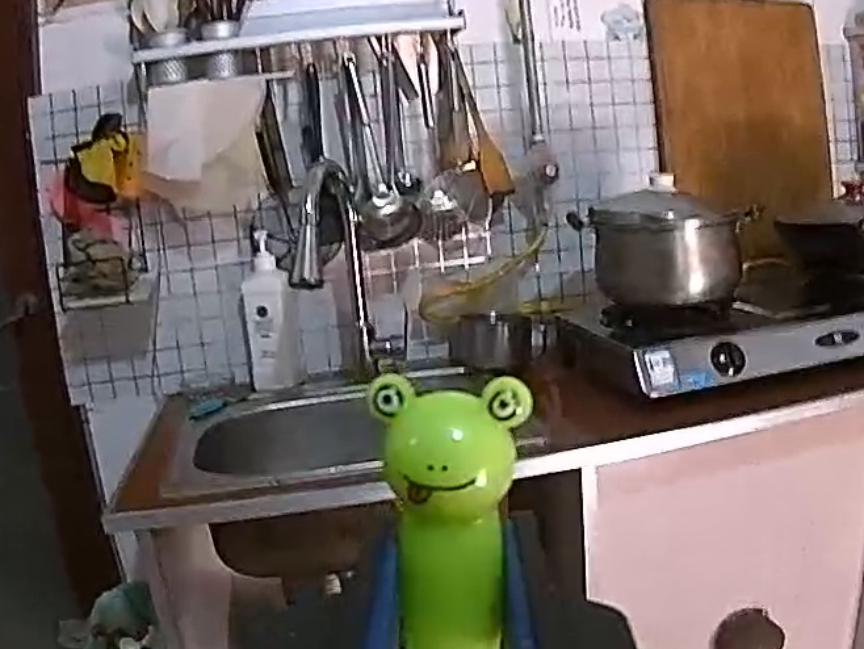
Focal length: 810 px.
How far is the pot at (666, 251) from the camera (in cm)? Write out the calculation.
True span ~ 27.5 cm
Opposite edges: (594, 280), (747, 212)
Apparent span = sqrt((747 - 594)**2 + (280 - 212)**2) = 167 px
Depth = focal length * true span / apparent span = 810 * 27.5 / 167 = 133.4 cm
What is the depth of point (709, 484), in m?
1.149
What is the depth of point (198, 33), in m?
1.314
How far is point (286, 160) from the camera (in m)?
1.408
